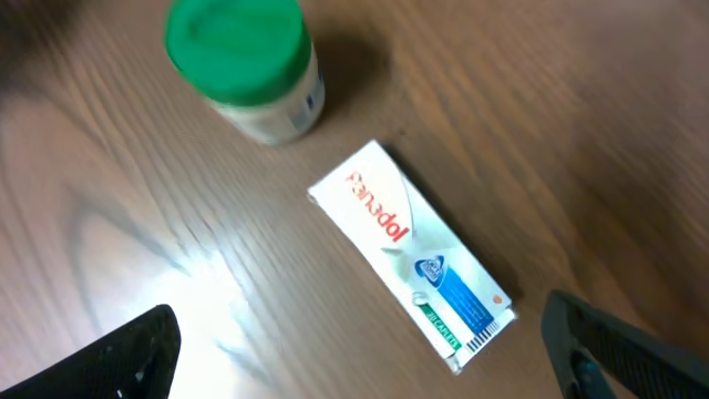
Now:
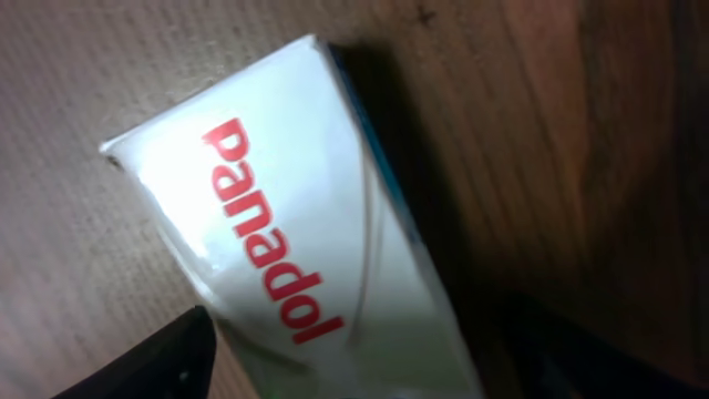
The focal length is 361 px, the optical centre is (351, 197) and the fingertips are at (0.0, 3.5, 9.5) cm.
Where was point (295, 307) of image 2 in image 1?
[390, 227]
